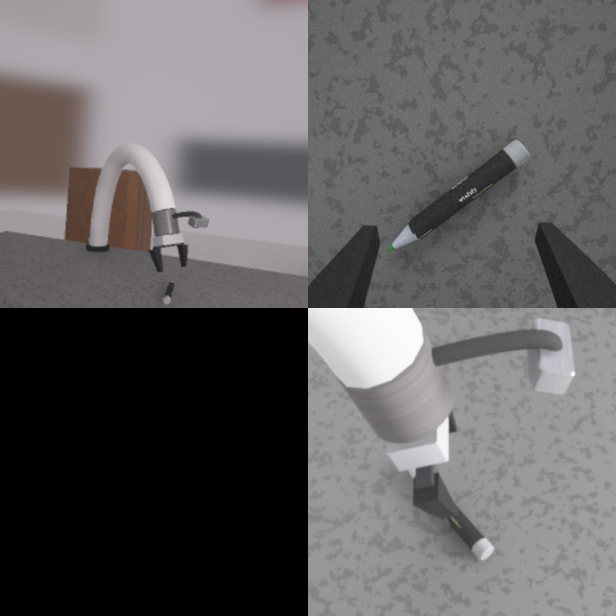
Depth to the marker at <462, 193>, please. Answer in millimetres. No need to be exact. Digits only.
184
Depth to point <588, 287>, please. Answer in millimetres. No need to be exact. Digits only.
102
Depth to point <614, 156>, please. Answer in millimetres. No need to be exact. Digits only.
207
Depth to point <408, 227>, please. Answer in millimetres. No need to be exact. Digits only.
190
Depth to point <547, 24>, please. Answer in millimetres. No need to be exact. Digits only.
183
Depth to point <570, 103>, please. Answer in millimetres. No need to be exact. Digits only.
196
